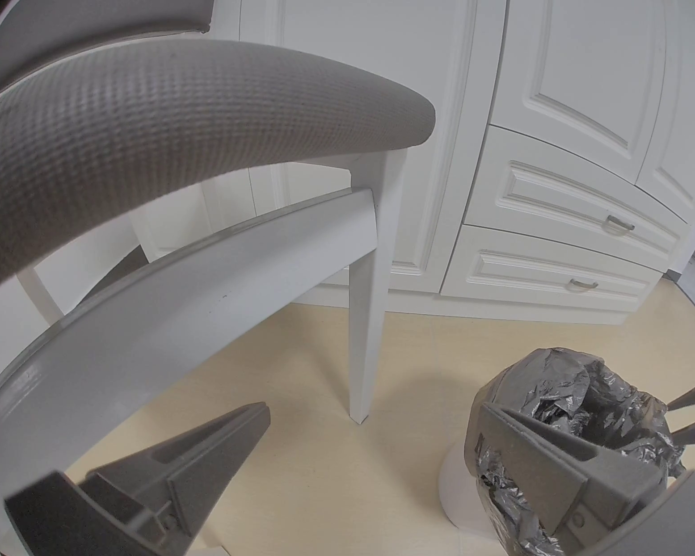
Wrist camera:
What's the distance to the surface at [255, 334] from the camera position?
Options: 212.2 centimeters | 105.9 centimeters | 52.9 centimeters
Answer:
52.9 centimeters
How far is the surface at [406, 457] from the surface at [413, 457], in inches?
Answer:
0.5 inches
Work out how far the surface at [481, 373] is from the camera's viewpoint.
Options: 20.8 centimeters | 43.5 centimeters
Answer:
43.5 centimeters
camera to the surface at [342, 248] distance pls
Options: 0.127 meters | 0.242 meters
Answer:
0.127 meters
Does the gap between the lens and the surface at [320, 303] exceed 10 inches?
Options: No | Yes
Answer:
Yes
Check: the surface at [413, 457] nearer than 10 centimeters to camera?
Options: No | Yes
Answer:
No
